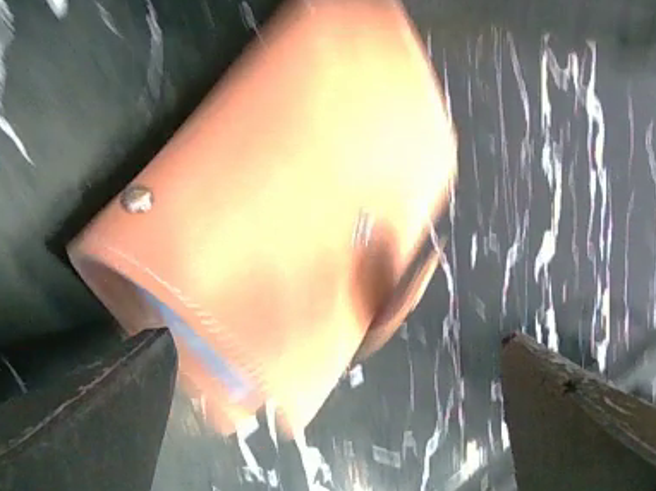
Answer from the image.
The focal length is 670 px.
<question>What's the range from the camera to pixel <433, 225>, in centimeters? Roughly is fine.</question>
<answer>24 cm.</answer>
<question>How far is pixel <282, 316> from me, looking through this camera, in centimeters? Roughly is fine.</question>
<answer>16 cm.</answer>
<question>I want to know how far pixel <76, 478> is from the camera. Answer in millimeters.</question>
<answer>96 mm.</answer>
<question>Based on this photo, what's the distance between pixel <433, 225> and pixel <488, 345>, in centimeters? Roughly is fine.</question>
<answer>7 cm.</answer>
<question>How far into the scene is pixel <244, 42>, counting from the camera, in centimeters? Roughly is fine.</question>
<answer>18 cm.</answer>
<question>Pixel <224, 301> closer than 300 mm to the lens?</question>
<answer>Yep.</answer>
